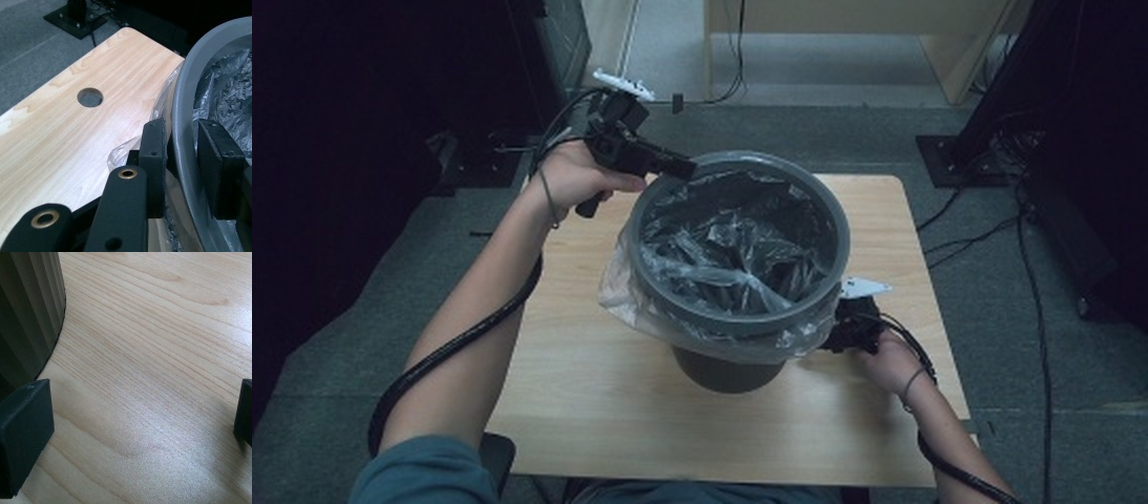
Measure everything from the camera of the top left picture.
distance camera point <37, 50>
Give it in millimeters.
1419 mm.
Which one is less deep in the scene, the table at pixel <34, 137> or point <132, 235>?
Point <132, 235>.
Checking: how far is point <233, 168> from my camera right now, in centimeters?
7.1 cm.
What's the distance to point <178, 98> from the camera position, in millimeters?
110 mm.
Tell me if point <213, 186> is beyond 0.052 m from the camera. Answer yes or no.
Yes.
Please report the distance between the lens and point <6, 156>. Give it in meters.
0.383 m.
